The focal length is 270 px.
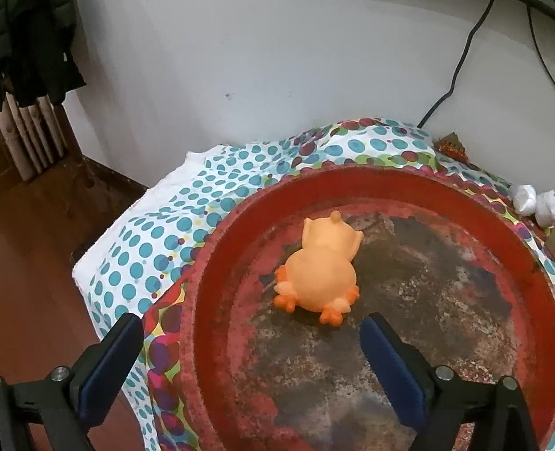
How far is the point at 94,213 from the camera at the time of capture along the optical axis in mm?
1302

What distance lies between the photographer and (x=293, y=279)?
0.577 feet

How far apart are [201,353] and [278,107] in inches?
21.44

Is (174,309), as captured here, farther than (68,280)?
No

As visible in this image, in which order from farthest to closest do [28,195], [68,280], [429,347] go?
[28,195]
[68,280]
[429,347]

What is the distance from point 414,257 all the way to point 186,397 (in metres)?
0.221

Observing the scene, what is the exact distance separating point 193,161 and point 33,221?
1570 millimetres

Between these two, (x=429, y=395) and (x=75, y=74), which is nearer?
(x=429, y=395)

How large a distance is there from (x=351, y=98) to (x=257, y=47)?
228mm

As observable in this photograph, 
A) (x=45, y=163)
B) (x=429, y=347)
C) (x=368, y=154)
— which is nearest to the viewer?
(x=429, y=347)

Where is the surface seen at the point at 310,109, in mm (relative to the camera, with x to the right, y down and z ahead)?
(73, -239, 529)

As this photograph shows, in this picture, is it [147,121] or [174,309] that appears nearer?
[174,309]

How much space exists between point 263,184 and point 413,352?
0.400 m

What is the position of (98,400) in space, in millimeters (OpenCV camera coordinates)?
(-53, 54, 57)

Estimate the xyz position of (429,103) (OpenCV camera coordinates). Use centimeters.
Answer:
(26.5, -20.9, 38.1)

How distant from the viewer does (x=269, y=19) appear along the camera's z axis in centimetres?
43.6

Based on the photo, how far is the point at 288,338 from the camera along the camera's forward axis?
181 millimetres

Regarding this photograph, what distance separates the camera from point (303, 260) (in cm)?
18.0

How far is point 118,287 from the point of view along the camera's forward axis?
0.355m

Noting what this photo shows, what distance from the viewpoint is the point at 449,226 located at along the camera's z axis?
0.265 meters

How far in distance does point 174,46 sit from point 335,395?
82.0 cm

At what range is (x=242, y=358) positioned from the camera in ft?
0.553

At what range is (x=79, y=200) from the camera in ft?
4.581
